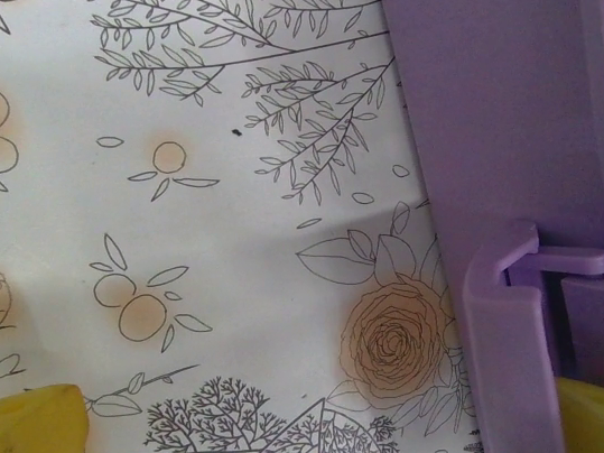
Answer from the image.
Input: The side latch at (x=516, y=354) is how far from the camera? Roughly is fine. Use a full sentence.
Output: The side latch at (x=516, y=354) appears at a camera distance of 8 cm.
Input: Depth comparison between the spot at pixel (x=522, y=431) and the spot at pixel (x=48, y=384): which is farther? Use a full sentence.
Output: Depth comparison of the spot at pixel (x=522, y=431) and the spot at pixel (x=48, y=384): the farther is the spot at pixel (x=48, y=384).
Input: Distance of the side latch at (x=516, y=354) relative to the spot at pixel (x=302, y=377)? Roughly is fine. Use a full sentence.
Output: Taking depth into account, the spot at pixel (x=302, y=377) and the side latch at (x=516, y=354) are 7 cm apart.
